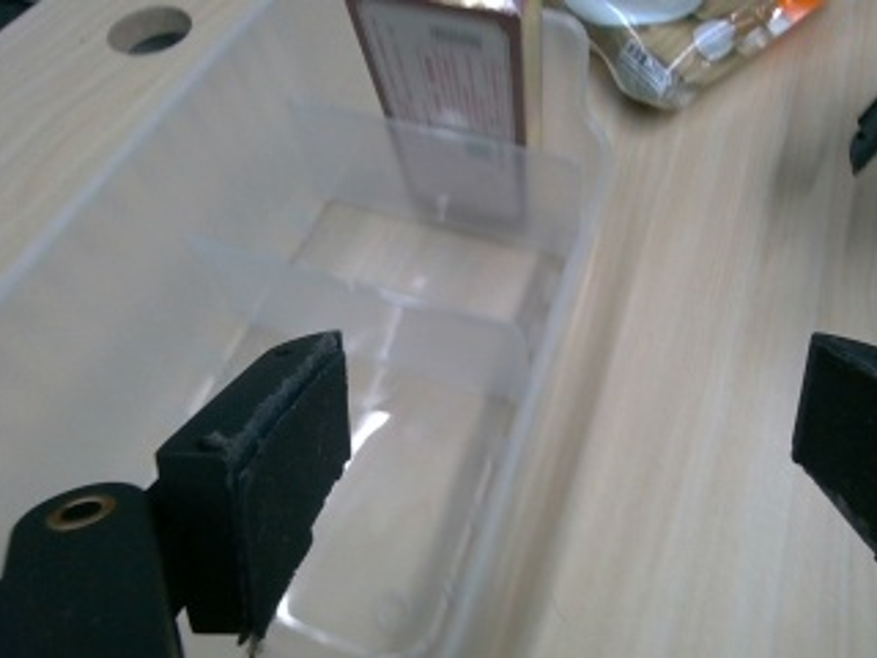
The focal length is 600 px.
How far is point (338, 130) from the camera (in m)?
0.25
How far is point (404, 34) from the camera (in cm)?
19.1
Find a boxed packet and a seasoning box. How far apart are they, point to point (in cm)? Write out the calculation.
Boxed packet: at (672, 45), depth ≈ 32.6 cm
Seasoning box: at (450, 47), depth ≈ 19.1 cm
Difference across the image ≈ 12.5 cm
Depth difference = 32.6 - 19.1 = 13.5 cm
Distance = √(difference across the image² + depth difference²) = √(12.5² + 13.5²) = 18.4 cm
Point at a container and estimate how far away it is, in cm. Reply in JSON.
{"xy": [280, 223], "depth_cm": 26.7}
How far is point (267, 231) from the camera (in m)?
0.26
